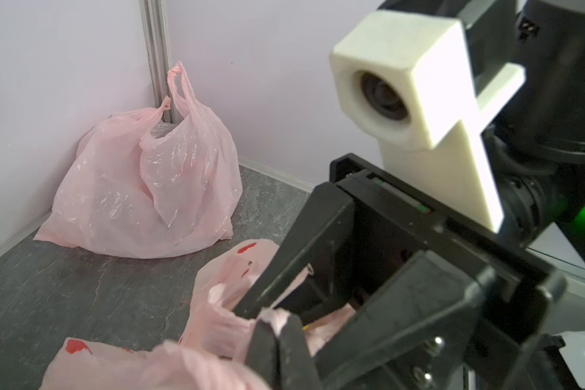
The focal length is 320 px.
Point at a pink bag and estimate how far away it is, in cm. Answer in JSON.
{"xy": [147, 196], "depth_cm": 56.2}
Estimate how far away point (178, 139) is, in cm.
63.8
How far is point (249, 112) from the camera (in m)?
0.732
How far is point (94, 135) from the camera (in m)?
0.561
